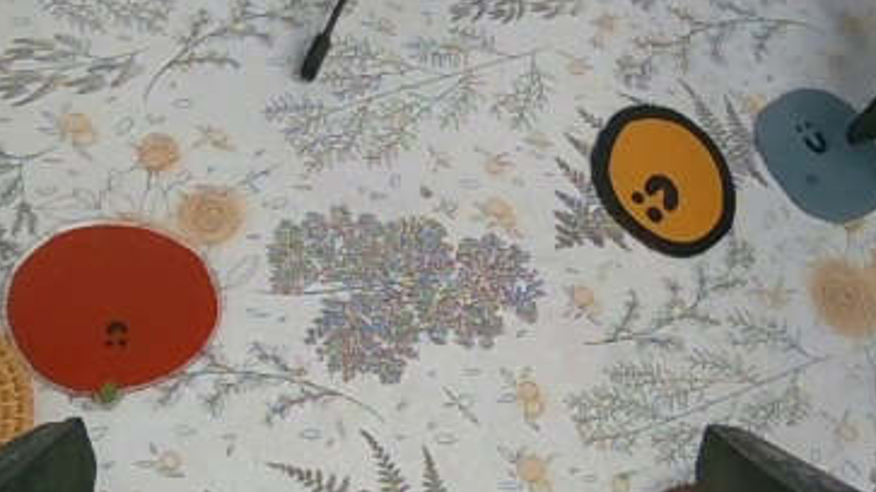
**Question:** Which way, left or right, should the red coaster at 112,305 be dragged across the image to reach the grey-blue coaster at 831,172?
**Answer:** right

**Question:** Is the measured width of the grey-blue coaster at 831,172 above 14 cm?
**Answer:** No

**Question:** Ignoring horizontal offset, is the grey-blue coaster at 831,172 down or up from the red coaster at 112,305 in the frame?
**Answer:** up

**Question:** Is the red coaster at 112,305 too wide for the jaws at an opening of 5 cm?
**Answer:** Yes

